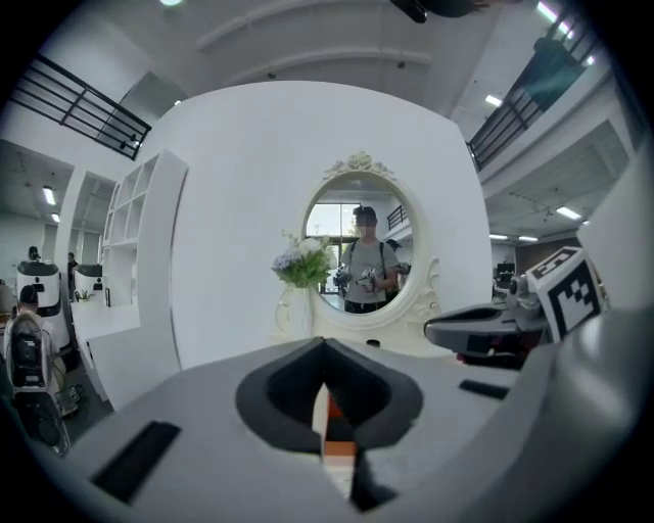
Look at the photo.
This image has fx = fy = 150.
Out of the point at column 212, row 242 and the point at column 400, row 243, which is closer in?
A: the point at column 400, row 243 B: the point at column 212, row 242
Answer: A
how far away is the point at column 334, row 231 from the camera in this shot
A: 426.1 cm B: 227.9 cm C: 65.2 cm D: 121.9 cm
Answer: C
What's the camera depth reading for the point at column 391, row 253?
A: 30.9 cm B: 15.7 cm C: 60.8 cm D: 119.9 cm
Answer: C
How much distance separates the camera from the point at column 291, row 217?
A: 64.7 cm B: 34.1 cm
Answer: A
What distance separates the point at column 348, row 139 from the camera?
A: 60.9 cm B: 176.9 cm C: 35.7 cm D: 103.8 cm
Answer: A
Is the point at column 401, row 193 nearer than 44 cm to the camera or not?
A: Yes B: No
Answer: B
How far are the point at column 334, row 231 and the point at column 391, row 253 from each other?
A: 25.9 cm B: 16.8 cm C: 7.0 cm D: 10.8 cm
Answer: A
